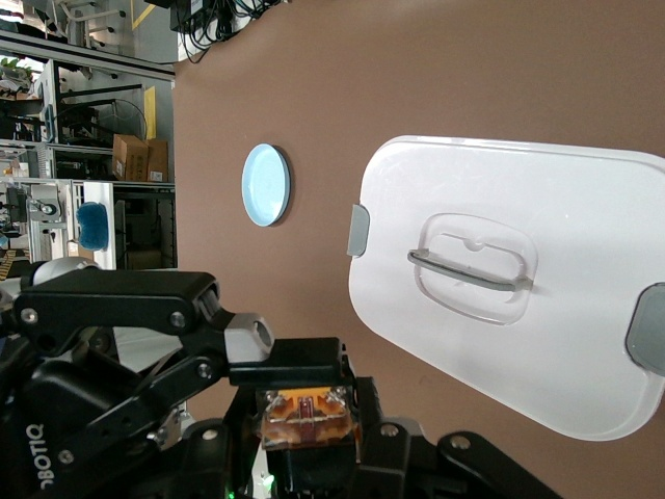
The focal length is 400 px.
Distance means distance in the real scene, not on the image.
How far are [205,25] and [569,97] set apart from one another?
102.2 cm

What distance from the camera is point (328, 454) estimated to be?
11.9 centimetres

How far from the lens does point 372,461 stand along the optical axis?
0.098 m

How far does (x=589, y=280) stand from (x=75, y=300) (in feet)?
1.138

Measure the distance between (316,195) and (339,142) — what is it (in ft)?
0.390

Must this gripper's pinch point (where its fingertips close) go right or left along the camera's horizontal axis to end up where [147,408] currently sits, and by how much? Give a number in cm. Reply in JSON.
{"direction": "left", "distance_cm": 3.6}

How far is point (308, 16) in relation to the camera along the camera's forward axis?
0.793 meters

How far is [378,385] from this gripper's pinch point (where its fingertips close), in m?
0.585

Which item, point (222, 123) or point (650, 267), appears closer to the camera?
point (650, 267)

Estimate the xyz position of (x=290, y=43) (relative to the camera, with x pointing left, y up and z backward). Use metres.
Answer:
(0.094, 0.438, -0.843)

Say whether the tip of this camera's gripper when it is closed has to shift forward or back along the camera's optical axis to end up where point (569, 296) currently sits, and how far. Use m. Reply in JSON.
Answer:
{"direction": "forward", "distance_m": 0.167}

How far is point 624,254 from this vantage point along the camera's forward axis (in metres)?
0.299

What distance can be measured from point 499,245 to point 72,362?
0.352m

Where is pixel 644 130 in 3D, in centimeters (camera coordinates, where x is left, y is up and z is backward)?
(-31.6, 12.3, -40.6)

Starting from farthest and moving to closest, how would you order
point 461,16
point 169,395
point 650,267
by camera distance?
point 461,16 → point 650,267 → point 169,395

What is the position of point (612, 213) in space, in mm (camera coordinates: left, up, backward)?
(-211, 28, -303)

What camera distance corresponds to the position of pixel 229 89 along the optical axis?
1052 millimetres

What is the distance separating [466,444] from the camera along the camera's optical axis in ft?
0.348

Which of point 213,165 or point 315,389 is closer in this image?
point 315,389

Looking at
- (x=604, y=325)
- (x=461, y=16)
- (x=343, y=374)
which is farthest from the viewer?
(x=461, y=16)

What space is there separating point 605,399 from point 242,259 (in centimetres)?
87.8

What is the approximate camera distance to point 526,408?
36.8 centimetres

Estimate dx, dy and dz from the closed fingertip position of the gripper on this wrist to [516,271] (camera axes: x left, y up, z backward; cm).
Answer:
(-17.6, 4.1, -20.0)

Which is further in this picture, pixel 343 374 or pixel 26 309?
pixel 343 374

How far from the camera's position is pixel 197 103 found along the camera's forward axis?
1.202 metres

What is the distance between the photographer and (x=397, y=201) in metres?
0.460

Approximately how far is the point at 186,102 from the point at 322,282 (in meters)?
0.830
